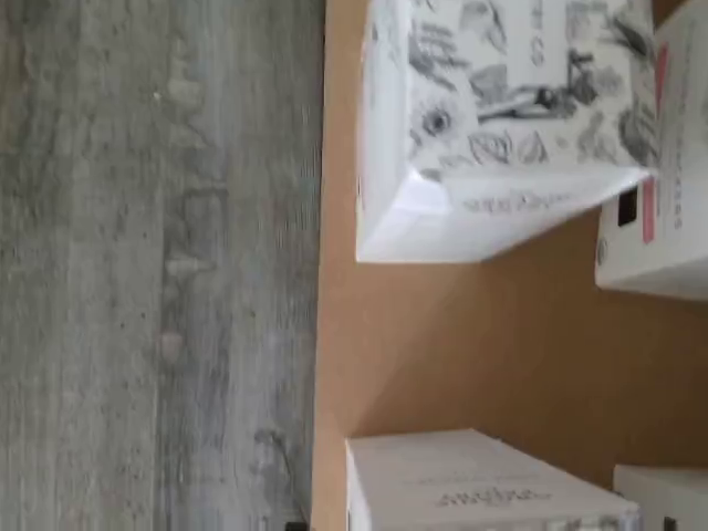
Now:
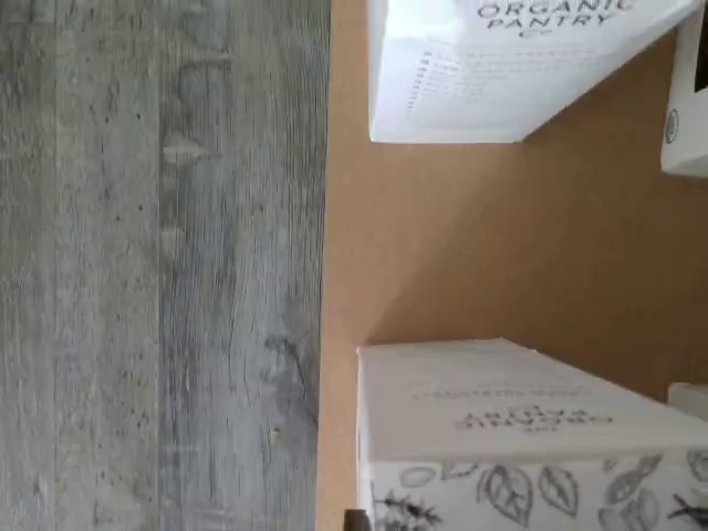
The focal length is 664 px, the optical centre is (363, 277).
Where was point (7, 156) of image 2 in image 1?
[21, 270]
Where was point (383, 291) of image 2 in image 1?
[367, 389]
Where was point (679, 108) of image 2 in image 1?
[605, 238]
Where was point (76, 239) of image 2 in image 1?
[83, 344]
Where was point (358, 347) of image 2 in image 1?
[347, 440]
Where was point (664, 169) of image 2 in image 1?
[597, 284]
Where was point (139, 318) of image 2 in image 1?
[139, 416]
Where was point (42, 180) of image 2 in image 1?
[54, 291]
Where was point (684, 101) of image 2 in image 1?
[611, 233]
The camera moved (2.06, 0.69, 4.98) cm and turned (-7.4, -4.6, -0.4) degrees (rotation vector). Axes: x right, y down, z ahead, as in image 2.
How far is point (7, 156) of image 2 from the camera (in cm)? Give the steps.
Match in image 1: (21, 270)
Lens distortion: small
Without the rotation = (21, 270) rotated by (7.4, 4.6, 0.4) degrees = (83, 183)
Shift in x = 83 - 7 = 76 px
Pixels from centre = 83 - 363 = -280 px
Depth = (focal length * move right - pixels from centre * move ahead) / shift = (664 * 2.06 - (-280) * 4.98) / 76 = (1367.84 - (-1394.4)) / 76 = 2762.24 / 76 = 36.3 cm
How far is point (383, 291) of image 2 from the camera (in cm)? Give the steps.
Match in image 1: (367, 389)
Lens distortion: small
Without the rotation = (367, 389) rotated by (7.4, 4.6, 0.4) degrees = (420, 303)
Shift in x = 420 - 383 = 37 px
Pixels from centre = 420 - 363 = 57 px
Depth = (focal length * move right - pixels from centre * move ahead) / shift = (664 * 2.06 - 57 * 4.98) / 37 = (1367.84 - 283.86) / 37 = 1083.98 / 37 = 29.3 cm
